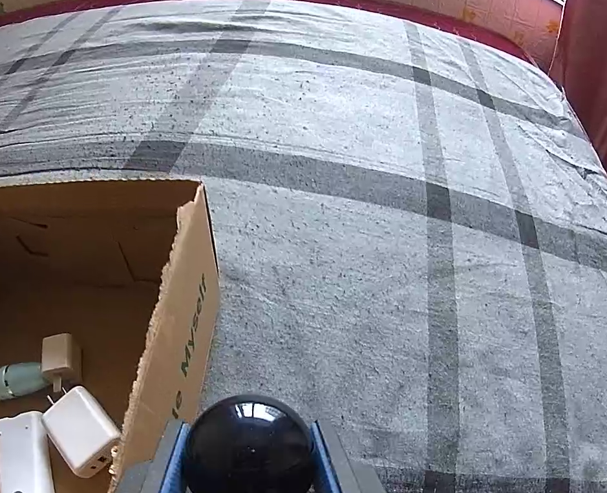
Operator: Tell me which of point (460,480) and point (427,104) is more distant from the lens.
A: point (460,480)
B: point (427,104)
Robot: B
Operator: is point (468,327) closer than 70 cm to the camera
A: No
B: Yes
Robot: B
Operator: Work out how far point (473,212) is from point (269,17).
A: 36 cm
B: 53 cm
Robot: B
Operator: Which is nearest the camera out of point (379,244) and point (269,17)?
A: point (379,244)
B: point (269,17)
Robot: A
